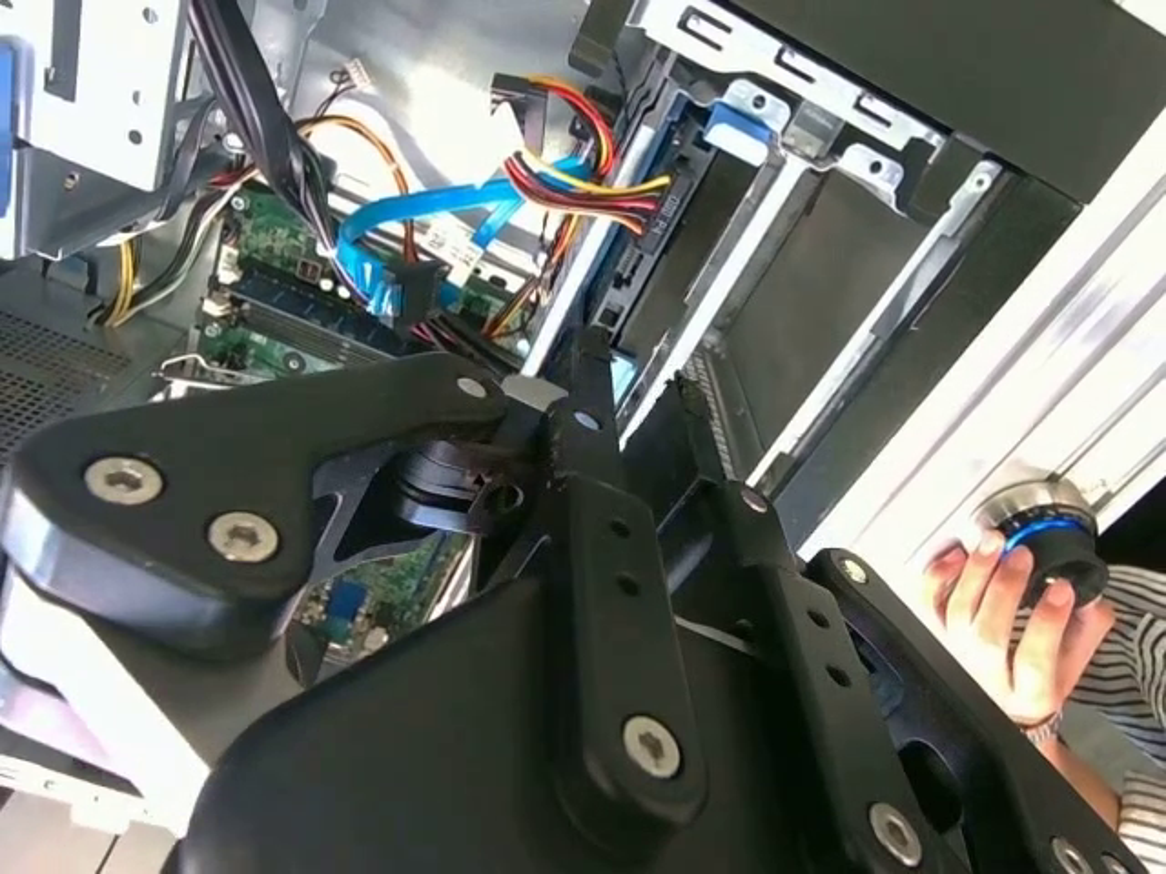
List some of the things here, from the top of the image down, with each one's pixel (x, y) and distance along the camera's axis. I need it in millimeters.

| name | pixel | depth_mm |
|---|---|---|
| black cable bundle | [243, 86] | 210 |
| black cable bundle | [190, 152] | 256 |
| multicolored power cable | [540, 182] | 201 |
| green circuit board | [270, 233] | 346 |
| green circuit board | [234, 346] | 374 |
| green circuit board | [405, 587] | 469 |

